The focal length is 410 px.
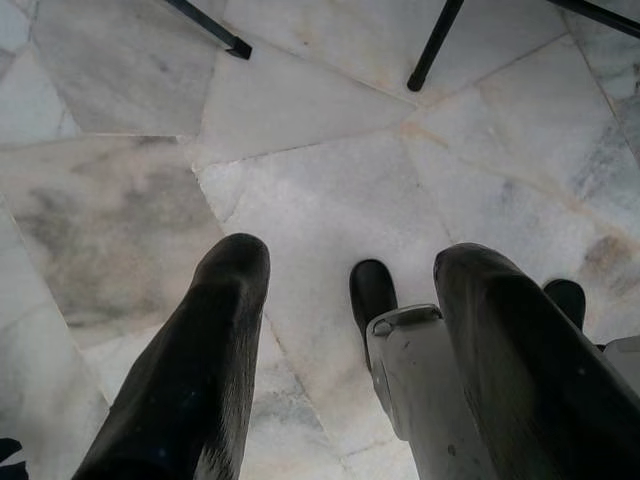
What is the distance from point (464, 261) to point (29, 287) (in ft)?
2.558

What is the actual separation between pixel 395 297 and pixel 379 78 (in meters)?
0.344

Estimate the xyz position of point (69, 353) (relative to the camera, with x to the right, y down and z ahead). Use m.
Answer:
(-0.420, 0.187, 0.666)

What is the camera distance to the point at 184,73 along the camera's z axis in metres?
0.652

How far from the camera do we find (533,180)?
0.635 metres

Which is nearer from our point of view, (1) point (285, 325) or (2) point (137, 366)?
(2) point (137, 366)

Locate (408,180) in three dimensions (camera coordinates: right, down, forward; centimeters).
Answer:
(13.3, -9.5, 64.1)

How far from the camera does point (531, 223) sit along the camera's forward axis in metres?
0.636

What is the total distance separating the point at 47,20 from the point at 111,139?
222mm

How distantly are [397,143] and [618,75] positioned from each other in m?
0.360

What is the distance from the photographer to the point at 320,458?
2.126 ft

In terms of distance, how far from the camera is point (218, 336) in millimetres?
62

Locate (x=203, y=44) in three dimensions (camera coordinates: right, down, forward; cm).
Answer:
(-19.4, -31.6, 64.9)

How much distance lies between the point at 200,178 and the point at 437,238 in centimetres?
39.0

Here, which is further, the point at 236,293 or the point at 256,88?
the point at 256,88

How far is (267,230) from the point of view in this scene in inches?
25.56

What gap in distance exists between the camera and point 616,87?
0.632 metres

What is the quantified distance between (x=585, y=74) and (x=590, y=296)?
0.349 m

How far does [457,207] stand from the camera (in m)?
0.639

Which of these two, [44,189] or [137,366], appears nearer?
[137,366]

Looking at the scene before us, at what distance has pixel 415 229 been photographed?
64.1 centimetres
